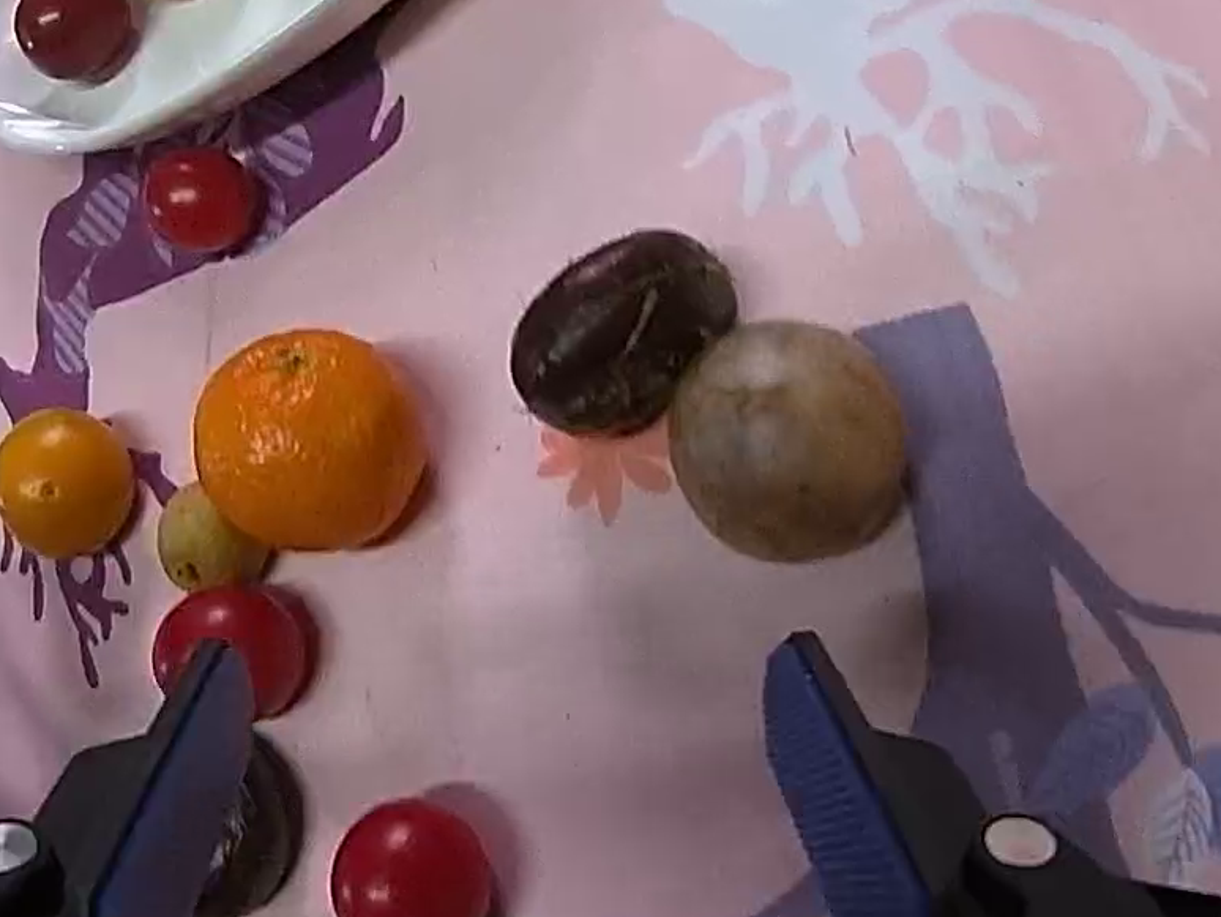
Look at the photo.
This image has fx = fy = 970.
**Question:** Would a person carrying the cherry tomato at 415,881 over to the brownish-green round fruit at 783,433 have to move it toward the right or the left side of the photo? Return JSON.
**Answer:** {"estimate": "right"}

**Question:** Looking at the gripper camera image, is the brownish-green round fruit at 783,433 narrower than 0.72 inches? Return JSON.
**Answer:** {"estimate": false}

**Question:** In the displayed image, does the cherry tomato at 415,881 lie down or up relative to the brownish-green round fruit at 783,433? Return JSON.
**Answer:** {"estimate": "down"}

